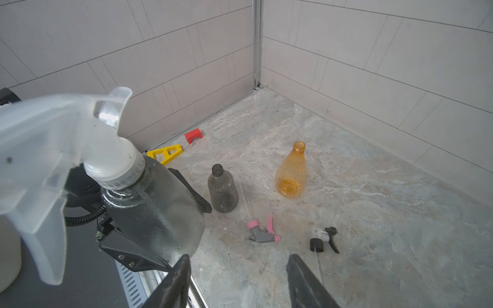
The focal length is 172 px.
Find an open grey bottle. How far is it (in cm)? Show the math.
Pixel: (221, 189)
Endpoints: (209, 191), (235, 184)
Size in the image = √((235 - 209)² + (191 - 184)²) = 27 px
Real size ≈ 7.0 cm
Distance from the camera = focal length · real size / size in the image = 172 · 7.0 / 27 = 44.6 cm
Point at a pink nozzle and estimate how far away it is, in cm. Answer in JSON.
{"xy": [262, 232], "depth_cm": 45.8}
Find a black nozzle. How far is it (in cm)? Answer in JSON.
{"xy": [323, 239], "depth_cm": 44.3}
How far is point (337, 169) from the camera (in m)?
0.57
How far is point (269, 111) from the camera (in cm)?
77.9
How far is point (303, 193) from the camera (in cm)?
53.5
